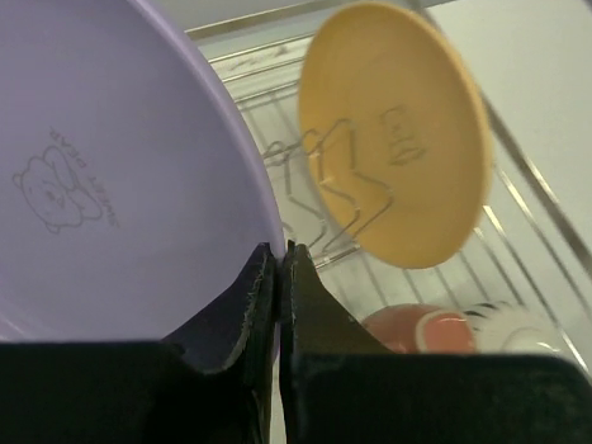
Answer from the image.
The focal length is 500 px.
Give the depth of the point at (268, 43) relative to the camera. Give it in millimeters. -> Close to 504 millimeters.
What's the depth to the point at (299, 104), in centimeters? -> 42.8 centimeters or so.
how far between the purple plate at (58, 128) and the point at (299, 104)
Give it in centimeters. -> My estimate is 28.3 centimeters.
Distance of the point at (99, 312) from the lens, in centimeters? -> It's about 20.2 centimeters away.
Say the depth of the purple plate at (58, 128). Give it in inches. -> That's 6.6 inches.
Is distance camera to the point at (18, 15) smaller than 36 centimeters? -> yes
